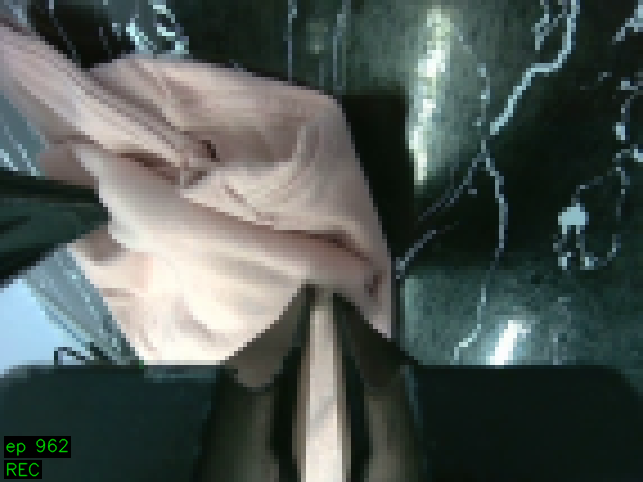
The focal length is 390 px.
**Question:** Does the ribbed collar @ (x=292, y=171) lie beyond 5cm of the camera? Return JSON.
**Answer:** {"answer": true}

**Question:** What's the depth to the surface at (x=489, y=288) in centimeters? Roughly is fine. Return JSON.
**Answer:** {"answer_cm": 12}

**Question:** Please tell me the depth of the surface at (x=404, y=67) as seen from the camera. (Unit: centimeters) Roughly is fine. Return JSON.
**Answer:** {"answer_cm": 10}

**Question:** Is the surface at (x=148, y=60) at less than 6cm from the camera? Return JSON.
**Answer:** {"answer": false}

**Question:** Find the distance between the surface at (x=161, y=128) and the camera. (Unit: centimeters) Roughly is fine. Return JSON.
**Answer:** {"answer_cm": 15}

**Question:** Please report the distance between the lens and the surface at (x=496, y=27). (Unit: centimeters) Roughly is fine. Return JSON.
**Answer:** {"answer_cm": 8}

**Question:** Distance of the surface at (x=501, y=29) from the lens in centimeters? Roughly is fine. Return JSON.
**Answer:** {"answer_cm": 8}

